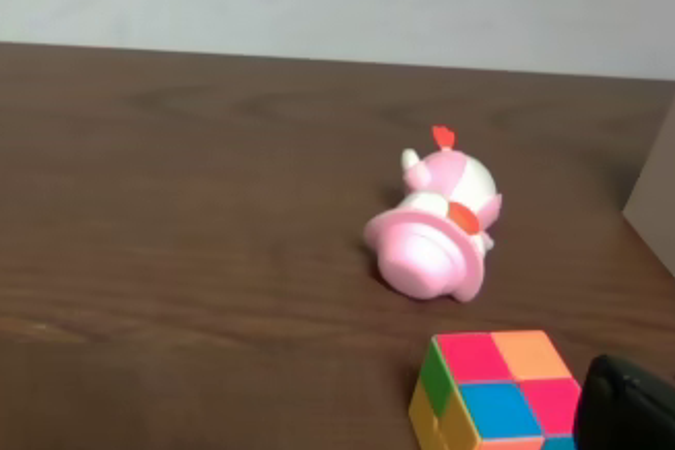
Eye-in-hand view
**Question:** Report fingertip-to-colour cube seen at (502, 422) range.
**Answer:** roughly 180 millimetres

